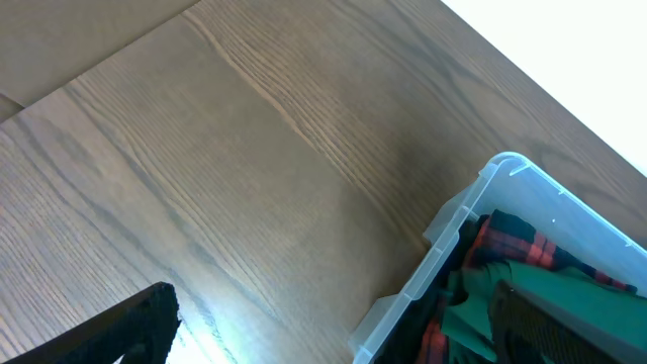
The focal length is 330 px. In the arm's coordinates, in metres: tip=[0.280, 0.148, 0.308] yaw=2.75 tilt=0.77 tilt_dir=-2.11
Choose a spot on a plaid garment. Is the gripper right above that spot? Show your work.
Plaid garment: pixel (509, 241)
Spot straight below the gripper: (286, 288)
Error right in the image ≈ 0.235 m
Error up in the image ≈ 0.051 m
Image right, in the arm's axes = (cos(yaw), sin(yaw)) = (cos(2.75), sin(2.75)) = (-0.924, 0.382)
Image up, in the arm's axes = (-sin(yaw), cos(yaw)) = (-0.382, -0.924)
Move = error right · image right + error up · image up = 0.235 · (-0.924, 0.382) + 0.051 · (-0.382, -0.924) = (-0.237, 0.043) m
Goal = tip + move = (0.280, 0.148) + (-0.237, 0.043) = (0.043, 0.191) m
Length of the move = √((-0.237)² + 0.043²) = 0.241 m
Lined up (within 0.02 m)? 0.241 ≥ 0.02, so no
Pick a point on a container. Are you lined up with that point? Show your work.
Container: pixel (513, 187)
Spot straight below the gripper: (286, 288)
Error right in the image ≈ 0.242 m
Error up in the image ≈ 0.109 m
Image right, in the arm's axes = (cos(yaw), sin(yaw)) = (cos(2.75), sin(2.75)) = (-0.924, 0.382)
Image up, in the arm's axes = (-sin(yaw), cos(yaw)) = (-0.382, -0.924)
Move = error right · image right + error up · image up = 0.242 · (-0.924, 0.382) + 0.109 · (-0.382, -0.924) = (-0.265, -0.008) m
Goal = tip + move = (0.280, 0.148) + (-0.265, -0.008) = (0.015, 0.140) m
Length of the move = √((-0.265)² + (-0.008)²) = 0.265 m
Lined up (within 0.02 m)? 0.265 ≥ 0.02, so no
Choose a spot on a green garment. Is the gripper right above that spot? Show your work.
Green garment: pixel (612, 308)
Spot straight below the gripper: (286, 288)
Error right in the image ≈ 0.293 m
Error up in the image ≈ -0.016 m
Image right, in the arm's axes = (cos(yaw), sin(yaw)) = (cos(2.75), sin(2.75)) = (-0.924, 0.382)
Image up, in the arm's axes = (-sin(yaw), cos(yaw)) = (-0.382, -0.924)
Move = error right · image right + error up · image up = 0.293 · (-0.924, 0.382) + (-0.016) · (-0.382, -0.924) = (-0.265, 0.127) m
Goal = tip + move = (0.280, 0.148) + (-0.265, 0.127) = (0.015, 0.275) m
Length of the move = √((-0.265)² + 0.127²) = 0.294 m
Lined up (within 0.02 m)? 0.294 ≥ 0.02, so no
